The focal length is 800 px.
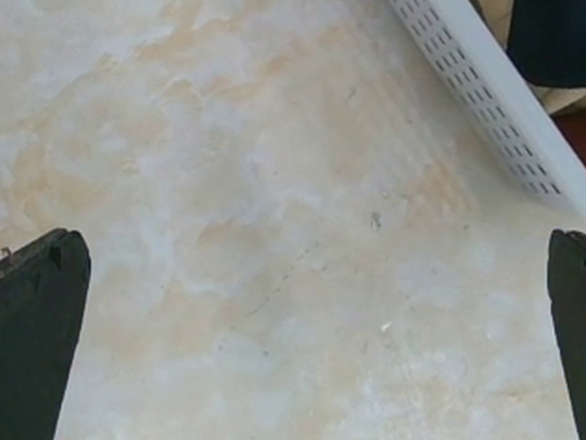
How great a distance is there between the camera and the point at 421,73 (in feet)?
1.354

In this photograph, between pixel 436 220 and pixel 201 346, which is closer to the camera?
pixel 201 346

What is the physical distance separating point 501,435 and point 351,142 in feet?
0.535

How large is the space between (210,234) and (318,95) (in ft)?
0.288

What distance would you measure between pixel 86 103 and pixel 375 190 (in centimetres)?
14.5

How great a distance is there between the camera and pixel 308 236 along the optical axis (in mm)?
389

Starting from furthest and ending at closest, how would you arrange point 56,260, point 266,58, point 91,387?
1. point 266,58
2. point 91,387
3. point 56,260

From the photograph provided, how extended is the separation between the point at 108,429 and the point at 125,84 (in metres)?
0.155

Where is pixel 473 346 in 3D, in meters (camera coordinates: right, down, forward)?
(0.091, 0.062, 0.405)

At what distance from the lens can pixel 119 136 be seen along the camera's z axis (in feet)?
1.218

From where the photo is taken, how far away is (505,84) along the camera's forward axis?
306 millimetres

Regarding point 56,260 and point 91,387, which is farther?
point 91,387

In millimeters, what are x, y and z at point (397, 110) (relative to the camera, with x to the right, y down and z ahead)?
(54, -56, 407)

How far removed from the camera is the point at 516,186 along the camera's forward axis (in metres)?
0.419

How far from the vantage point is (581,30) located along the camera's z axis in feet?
1.137

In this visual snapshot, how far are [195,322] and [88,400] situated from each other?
0.185 ft

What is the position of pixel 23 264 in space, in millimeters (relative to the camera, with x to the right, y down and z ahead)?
(-41, 7, 125)

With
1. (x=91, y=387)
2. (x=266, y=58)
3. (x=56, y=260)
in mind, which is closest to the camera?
(x=56, y=260)

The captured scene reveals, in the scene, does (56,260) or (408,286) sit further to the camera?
(408,286)

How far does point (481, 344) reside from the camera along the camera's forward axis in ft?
1.332

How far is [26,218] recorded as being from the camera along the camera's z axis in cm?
35.7

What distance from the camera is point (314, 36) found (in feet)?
1.311

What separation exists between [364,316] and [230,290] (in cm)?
6.7
